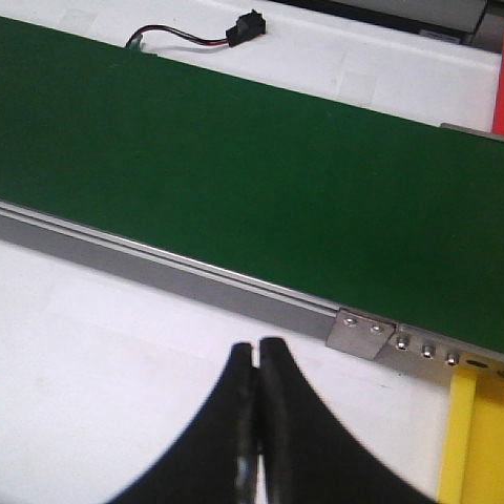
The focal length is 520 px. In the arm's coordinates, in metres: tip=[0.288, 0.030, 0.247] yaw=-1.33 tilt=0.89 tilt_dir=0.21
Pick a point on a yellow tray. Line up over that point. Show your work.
Yellow tray: pixel (491, 464)
Going straight down, the gripper lands at: (259, 473)
Gap right in the picture ~ 0.145 m
Gap up in the picture ~ 0.011 m
Picture right, in the arm's axes = (cos(yaw), sin(yaw)) = (cos(-1.33), sin(-1.33)) = (0.238, -0.971)
Picture up, in the arm's axes = (-sin(yaw), cos(yaw)) = (0.971, 0.238)
Move = gap right * picture right + gap up * picture up = 0.145 * (0.238, -0.971) + 0.011 * (0.971, 0.238) = (0.045, -0.138) m
Goal = tip + move = (0.288, 0.030) + (0.045, -0.138) = (0.333, -0.108) m
Distance to move = sqrt(0.045**2 + (-0.138)**2) = 0.145 m
Lined up already (within 0.02 m)? 0.145 >= 0.02, so no
